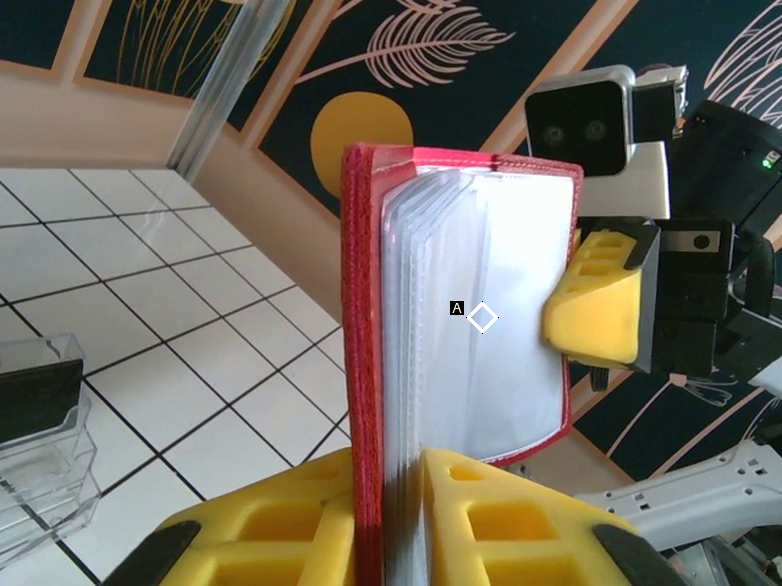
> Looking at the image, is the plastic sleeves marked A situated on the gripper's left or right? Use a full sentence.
Relative to my fingers, the plastic sleeves marked A is on my right.
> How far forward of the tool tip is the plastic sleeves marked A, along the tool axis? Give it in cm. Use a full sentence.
Looking down the gripper's axis, the fingertips are behind the plastic sleeves marked A by 5.4 centimeters.
